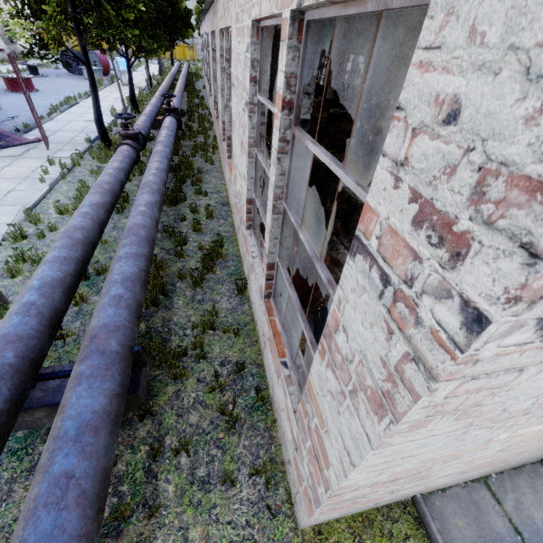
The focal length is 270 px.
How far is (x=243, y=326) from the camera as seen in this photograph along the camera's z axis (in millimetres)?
5070

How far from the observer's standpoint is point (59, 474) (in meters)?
2.17

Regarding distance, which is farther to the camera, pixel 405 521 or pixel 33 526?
pixel 405 521

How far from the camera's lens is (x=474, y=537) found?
3.07 metres

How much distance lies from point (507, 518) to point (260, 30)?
6824 mm

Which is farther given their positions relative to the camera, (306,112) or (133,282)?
(133,282)

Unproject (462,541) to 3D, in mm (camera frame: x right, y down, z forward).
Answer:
(2137, 3019, 3033)

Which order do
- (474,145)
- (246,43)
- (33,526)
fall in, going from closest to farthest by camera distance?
(474,145) → (33,526) → (246,43)

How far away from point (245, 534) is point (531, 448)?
3.07 meters

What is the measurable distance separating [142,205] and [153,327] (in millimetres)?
2544

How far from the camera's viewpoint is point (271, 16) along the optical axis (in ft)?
9.09

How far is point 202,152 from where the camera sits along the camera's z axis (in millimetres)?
12469

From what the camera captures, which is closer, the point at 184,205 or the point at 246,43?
the point at 246,43

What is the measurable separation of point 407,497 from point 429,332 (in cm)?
357

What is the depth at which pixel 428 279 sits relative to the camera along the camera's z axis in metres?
0.94

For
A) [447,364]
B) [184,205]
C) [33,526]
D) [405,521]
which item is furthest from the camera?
[184,205]

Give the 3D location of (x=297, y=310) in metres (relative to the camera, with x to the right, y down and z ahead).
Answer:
(0.27, 0.41, 2.88)

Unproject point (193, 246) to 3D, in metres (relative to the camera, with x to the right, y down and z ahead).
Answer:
(-1.98, -0.63, 6.85)

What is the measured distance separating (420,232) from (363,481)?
73.6 inches

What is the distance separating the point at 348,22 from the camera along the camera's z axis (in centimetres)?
652

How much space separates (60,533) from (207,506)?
1.59 m

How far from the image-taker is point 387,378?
47.8 inches

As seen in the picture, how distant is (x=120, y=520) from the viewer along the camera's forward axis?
9.63 feet
